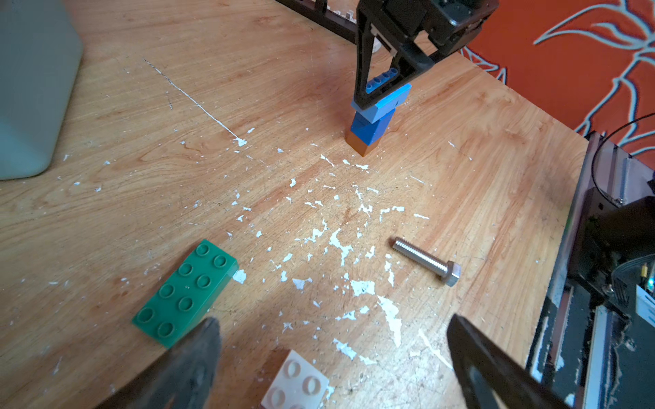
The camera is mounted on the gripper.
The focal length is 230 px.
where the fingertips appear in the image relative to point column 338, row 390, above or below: Above
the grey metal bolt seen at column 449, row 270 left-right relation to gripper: Right
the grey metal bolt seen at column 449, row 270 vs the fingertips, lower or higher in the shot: Higher
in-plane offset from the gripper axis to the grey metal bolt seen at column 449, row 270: Right 11 centimeters; down 7 centimeters
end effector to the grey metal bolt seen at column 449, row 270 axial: 10 centimeters
